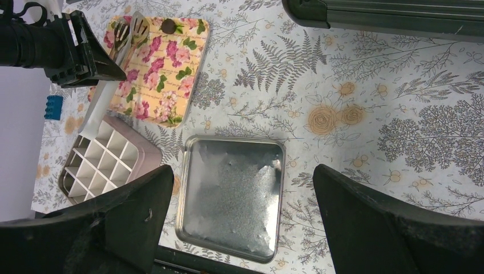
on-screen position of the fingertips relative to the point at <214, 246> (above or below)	above
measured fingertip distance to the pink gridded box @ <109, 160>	0.415 m
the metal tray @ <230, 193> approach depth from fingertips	0.112 m
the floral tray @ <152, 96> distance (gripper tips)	0.417 m
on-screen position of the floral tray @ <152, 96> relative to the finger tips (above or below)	above
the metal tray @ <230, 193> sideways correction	0.022 m left
